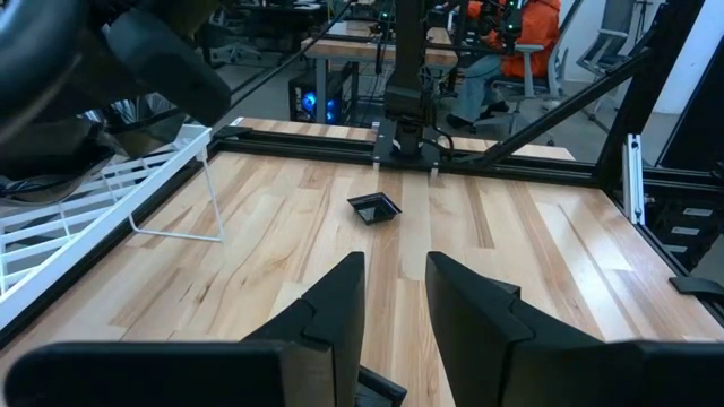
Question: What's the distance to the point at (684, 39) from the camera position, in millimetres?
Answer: I'd estimate 511 mm.

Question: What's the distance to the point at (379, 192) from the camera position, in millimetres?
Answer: I'd estimate 577 mm.

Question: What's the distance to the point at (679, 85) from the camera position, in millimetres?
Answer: I'd estimate 3061 mm.

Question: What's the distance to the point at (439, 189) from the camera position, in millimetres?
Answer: I'd estimate 634 mm.

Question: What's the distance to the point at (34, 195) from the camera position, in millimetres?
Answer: I'd estimate 270 mm.

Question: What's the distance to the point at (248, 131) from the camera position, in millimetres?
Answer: I'd estimate 762 mm.

